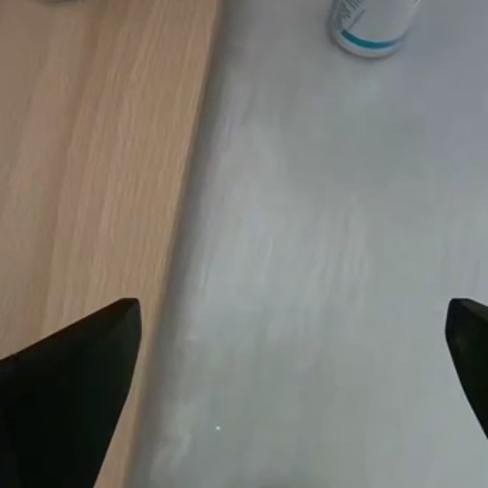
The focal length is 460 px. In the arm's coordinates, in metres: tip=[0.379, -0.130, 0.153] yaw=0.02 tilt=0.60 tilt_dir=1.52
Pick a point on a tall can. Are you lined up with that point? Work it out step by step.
Tall can: at (375, 0)
Going straight down, the gripper lands at: (252, 340)
Offset right in the picture: about 0.065 m
Offset up in the picture: about 0.181 m
Picture right, in the arm's axes = (cos(yaw), sin(yaw)) = (cos(0.02), sin(0.02)) = (1.000, 0.020)
Picture up, in the arm's axes = (-sin(yaw), cos(yaw)) = (-0.020, 1.000)
Move = offset right * picture right + offset up * picture up = 0.065 * (1.000, 0.020) + 0.181 * (-0.020, 1.000) = (0.061, 0.182) m
Target = tip + move = (0.379, -0.130) + (0.061, 0.182) = (0.440, 0.052) m
Length of the move = sqrt(0.061^2 + 0.182^2) = 0.192 m
Lined up (within 0.02 m)? 0.192 >= 0.02, so no
